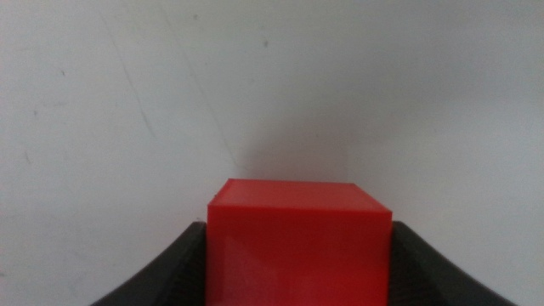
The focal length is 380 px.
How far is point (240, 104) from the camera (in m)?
0.158
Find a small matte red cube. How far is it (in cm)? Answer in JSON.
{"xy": [299, 233], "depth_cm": 11.0}
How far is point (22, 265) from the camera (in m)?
0.163
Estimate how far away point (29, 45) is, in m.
0.154
